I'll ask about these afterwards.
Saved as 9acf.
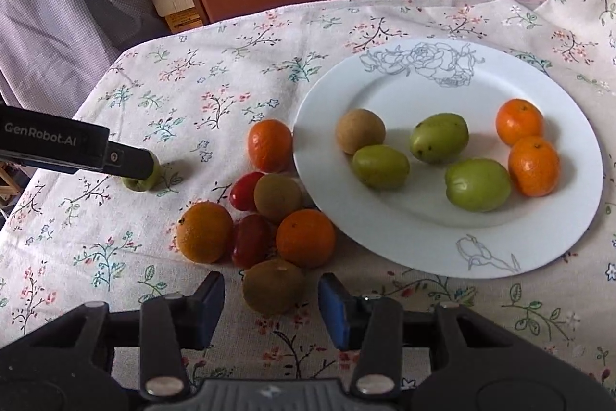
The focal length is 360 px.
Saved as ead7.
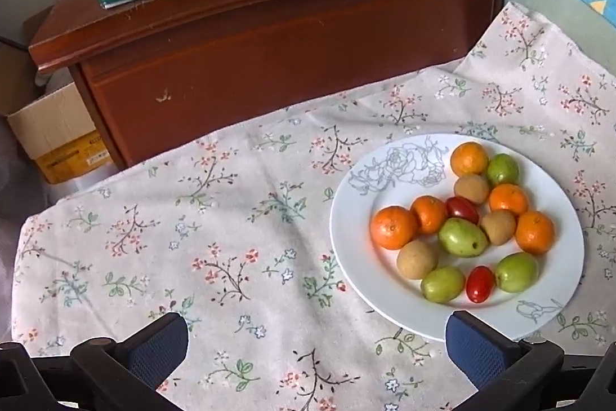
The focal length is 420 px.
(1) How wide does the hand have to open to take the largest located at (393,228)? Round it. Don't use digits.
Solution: four centimetres
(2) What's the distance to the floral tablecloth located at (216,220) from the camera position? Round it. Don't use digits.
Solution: thirty-five centimetres
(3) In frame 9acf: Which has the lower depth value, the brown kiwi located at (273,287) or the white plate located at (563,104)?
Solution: the brown kiwi
